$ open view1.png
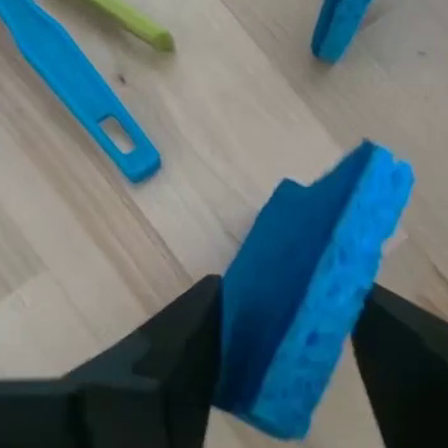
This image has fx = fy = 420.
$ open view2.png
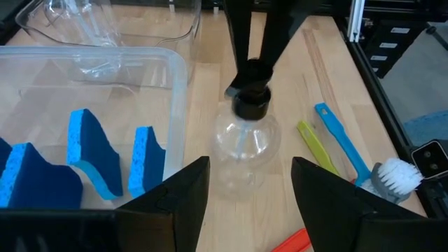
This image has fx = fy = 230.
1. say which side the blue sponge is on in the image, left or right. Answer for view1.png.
right
